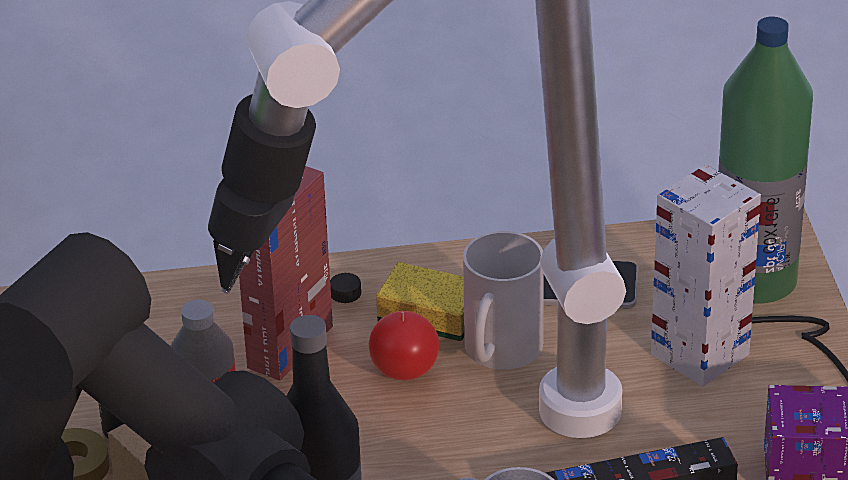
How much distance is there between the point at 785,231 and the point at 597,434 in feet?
0.978

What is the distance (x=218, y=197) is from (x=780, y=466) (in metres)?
0.601

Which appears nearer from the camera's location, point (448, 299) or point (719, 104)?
point (448, 299)

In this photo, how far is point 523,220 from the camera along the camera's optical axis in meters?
3.716

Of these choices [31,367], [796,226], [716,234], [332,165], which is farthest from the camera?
[332,165]

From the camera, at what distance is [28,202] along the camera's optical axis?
12.403 ft

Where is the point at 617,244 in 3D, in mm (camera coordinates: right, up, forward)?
(205, -5, 2677)

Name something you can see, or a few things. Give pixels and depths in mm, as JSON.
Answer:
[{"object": "box", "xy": [704, 274], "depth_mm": 2412}, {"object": "mug", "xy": [503, 300], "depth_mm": 2467}]

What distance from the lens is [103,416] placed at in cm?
243.2

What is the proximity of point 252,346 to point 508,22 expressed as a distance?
172.0cm

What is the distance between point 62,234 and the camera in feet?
12.193

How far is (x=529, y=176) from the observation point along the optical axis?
12.473 feet

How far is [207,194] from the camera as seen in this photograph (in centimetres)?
378.5

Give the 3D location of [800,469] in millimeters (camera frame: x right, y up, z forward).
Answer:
(349, -213, 2345)

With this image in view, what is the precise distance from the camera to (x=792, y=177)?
8.219 feet

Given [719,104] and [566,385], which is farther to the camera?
[719,104]

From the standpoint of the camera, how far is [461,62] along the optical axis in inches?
159.37

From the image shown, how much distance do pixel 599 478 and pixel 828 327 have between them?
1.180 ft
